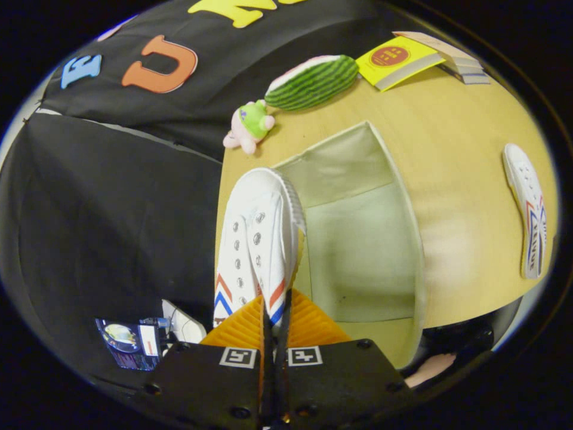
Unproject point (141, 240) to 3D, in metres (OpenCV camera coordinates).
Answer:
(-0.672, 0.138, 0.702)

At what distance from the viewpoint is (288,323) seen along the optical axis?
9.3 centimetres

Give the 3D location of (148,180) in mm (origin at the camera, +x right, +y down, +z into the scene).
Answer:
(-638, -188, 716)

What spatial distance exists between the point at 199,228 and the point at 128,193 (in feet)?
1.43

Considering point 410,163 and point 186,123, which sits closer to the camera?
point 410,163

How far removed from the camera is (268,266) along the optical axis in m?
0.12

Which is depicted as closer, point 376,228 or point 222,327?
point 222,327

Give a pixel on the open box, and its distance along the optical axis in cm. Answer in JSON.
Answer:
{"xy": [359, 250], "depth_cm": 31.5}

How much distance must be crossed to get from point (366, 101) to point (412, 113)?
132 millimetres

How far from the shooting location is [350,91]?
0.41 m

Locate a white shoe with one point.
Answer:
(255, 239)

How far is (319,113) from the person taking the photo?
46.3cm

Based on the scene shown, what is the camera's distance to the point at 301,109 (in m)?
0.48

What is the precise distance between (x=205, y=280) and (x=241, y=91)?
106.2cm

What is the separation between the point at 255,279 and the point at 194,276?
3.129 feet

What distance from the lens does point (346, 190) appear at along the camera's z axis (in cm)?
33.6

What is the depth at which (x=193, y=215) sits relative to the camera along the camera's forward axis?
2.972ft

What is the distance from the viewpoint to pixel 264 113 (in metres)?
0.50

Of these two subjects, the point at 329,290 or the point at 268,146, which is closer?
the point at 329,290
